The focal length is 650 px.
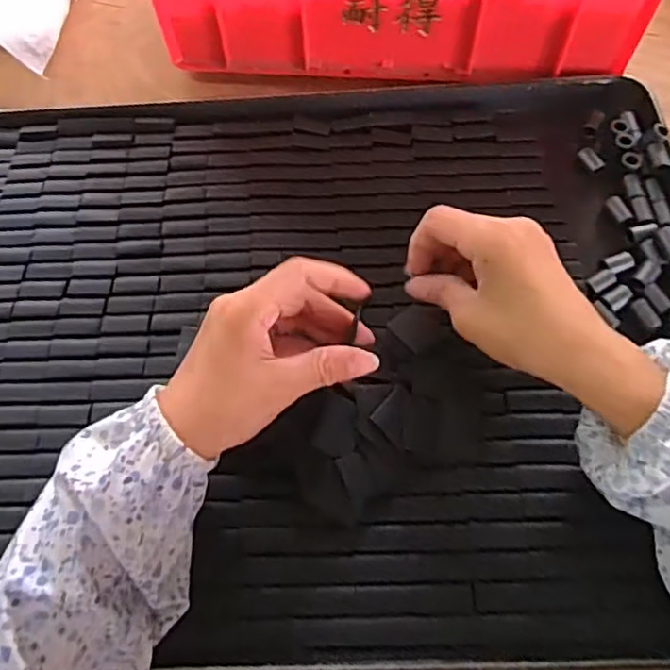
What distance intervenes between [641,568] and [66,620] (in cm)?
29.9

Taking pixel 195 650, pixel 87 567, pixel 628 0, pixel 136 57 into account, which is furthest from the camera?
pixel 136 57

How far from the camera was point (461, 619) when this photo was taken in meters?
0.390

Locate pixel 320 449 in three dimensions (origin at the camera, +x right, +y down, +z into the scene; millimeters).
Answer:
(-10, 64, 407)

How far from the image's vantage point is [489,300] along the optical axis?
35.5cm

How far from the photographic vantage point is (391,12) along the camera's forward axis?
48.1cm

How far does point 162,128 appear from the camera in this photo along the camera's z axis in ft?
1.692

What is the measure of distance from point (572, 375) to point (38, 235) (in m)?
0.383

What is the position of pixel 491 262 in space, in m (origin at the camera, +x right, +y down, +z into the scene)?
(0.082, -0.041, 0.347)

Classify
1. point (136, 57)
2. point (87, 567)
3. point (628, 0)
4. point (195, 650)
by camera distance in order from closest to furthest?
point (87, 567)
point (195, 650)
point (628, 0)
point (136, 57)

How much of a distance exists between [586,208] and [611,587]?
248 mm

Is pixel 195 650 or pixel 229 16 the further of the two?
pixel 229 16

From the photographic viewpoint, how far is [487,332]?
0.361 meters

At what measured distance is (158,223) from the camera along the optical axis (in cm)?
48.0

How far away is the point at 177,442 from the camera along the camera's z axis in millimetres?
333

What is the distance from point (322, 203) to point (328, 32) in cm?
14.9

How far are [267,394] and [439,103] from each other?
300 millimetres

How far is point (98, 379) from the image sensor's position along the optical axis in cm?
43.8

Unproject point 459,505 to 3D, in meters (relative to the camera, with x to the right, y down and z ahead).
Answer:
(0.070, 0.093, 0.405)

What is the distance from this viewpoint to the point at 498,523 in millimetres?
403

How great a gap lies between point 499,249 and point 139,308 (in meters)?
0.251

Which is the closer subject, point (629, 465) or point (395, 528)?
point (629, 465)

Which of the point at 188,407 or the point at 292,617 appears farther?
the point at 292,617
